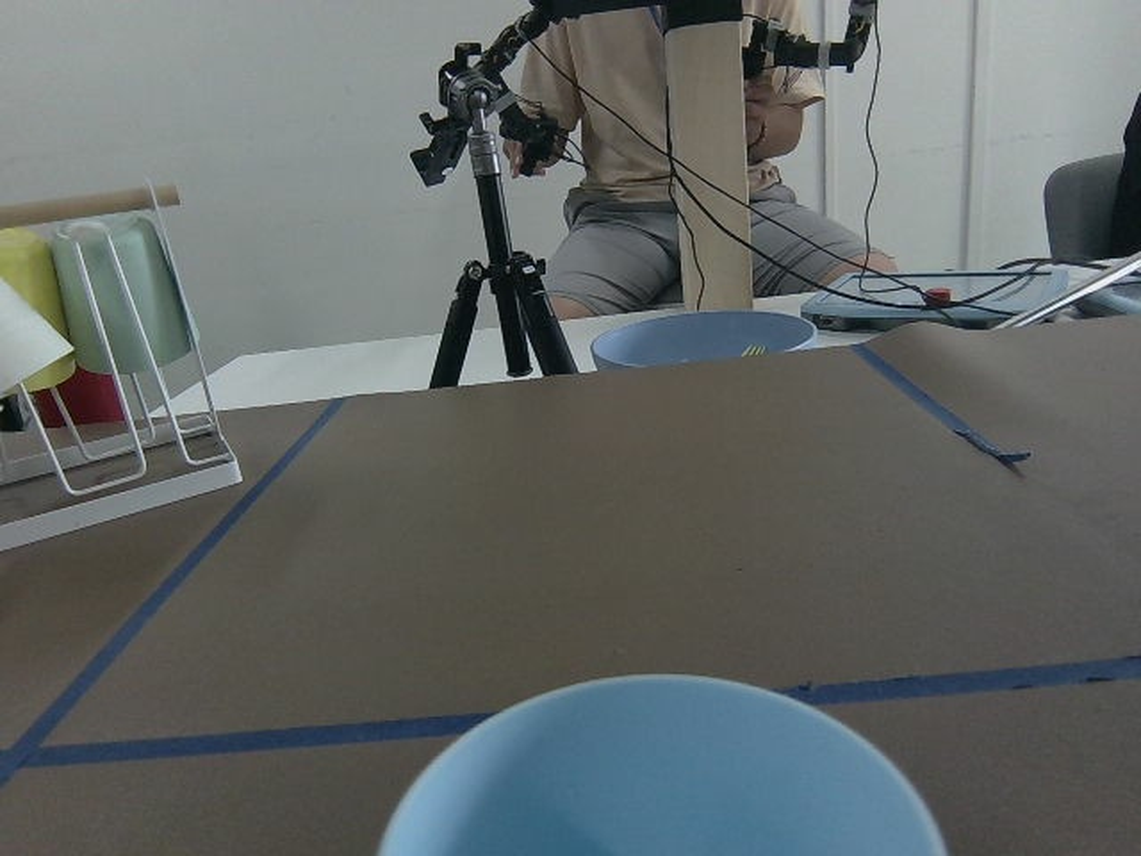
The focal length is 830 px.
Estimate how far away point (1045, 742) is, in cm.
23.6
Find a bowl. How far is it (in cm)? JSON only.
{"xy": [690, 337], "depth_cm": 81.0}
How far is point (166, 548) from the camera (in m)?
0.428
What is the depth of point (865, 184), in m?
2.420
